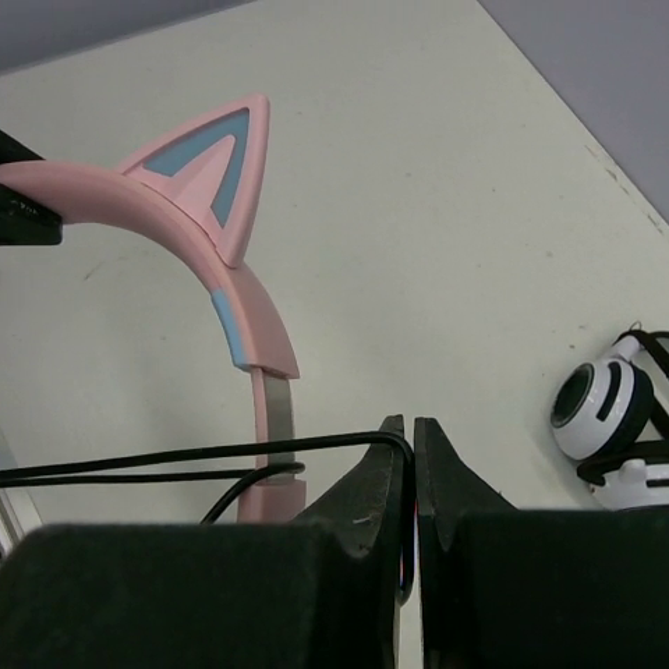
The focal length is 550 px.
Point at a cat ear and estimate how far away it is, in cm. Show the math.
Location: (205, 166)
Edges: (183, 210), (268, 112)
Size in pixels = sqrt((268 - 183)^2 + (210 - 112)^2) = 130 px
Physical size ≈ 3.7 cm
Depth = focal length * physical size / size in pixels = 550 * 3.7 / 130 = 15.7 cm
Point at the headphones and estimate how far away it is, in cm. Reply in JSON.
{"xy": [601, 410], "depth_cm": 45.3}
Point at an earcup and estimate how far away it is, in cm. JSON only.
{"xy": [666, 452], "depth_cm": 44.1}
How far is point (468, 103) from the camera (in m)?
0.66
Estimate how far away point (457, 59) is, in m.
0.69
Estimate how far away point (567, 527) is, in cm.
3.4
